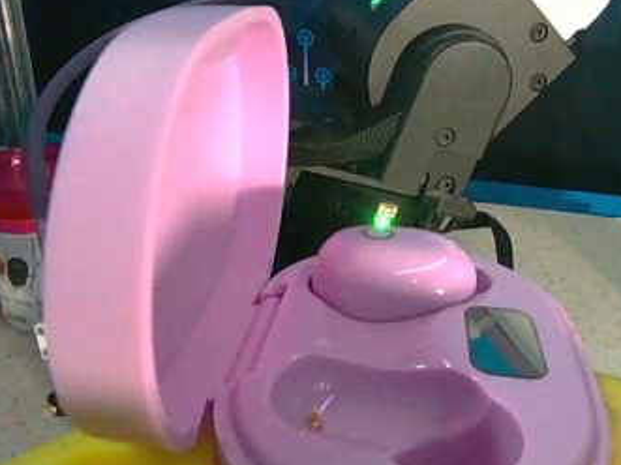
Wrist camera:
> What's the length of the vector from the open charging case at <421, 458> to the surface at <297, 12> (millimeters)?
Straight line: 687 millimeters.
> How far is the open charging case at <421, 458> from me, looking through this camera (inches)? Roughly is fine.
Maybe 3 inches.
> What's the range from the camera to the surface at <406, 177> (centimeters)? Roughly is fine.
Maybe 23 centimeters.
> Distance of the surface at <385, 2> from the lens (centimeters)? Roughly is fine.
Roughly 23 centimeters.
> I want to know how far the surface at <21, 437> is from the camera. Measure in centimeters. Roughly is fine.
45 centimeters, roughly.
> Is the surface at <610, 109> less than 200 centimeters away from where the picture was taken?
yes
